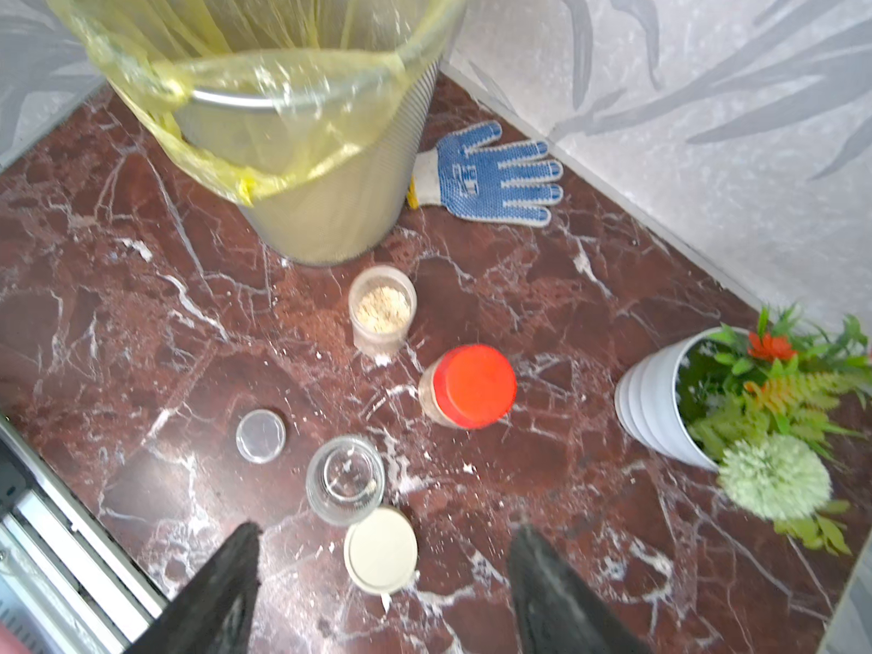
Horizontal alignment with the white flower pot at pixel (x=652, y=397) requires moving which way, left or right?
Right.
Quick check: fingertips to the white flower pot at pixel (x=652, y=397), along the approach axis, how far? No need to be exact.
24 cm.
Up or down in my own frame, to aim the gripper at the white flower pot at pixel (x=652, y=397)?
Down.
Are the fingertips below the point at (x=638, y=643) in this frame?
No.
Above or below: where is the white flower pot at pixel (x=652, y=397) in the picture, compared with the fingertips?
Above.
